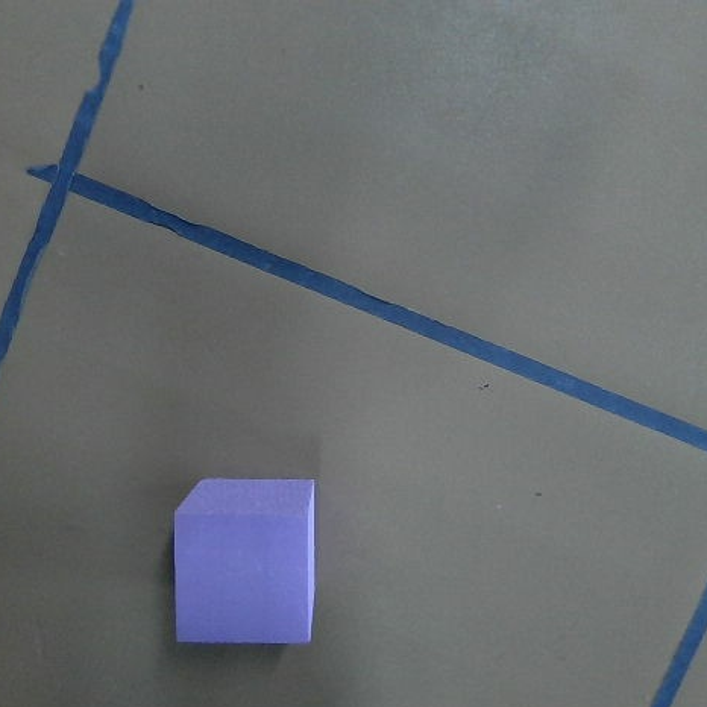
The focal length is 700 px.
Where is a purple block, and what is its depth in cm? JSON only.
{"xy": [245, 531], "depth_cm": 31.1}
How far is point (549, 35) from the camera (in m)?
0.35
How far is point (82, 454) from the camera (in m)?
0.37
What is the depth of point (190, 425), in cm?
36.8
